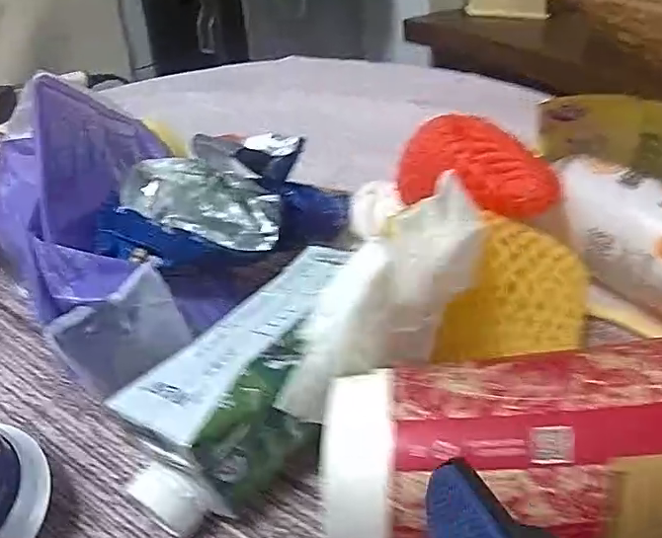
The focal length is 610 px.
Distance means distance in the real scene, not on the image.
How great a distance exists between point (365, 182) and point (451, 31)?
0.52 m

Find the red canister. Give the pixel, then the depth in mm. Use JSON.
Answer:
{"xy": [586, 456], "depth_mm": 154}

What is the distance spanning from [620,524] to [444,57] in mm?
850

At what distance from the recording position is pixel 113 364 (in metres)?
0.23

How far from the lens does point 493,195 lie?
0.28 meters

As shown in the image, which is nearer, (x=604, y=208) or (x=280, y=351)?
(x=280, y=351)

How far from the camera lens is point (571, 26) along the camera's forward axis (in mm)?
836

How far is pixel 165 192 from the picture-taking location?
0.26m

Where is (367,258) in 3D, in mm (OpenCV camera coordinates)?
(12, -4, 208)

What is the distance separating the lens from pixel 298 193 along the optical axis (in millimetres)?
317

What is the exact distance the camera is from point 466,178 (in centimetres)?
28.5

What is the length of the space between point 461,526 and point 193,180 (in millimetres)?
204

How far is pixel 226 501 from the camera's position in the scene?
19.1cm

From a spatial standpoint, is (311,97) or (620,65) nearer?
(311,97)

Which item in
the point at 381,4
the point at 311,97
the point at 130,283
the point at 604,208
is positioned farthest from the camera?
the point at 381,4

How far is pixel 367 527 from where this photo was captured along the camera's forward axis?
167mm

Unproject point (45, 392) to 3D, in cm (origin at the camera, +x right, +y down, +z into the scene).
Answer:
(-13.2, 5.9, 25.9)

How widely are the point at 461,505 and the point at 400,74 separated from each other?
0.55m
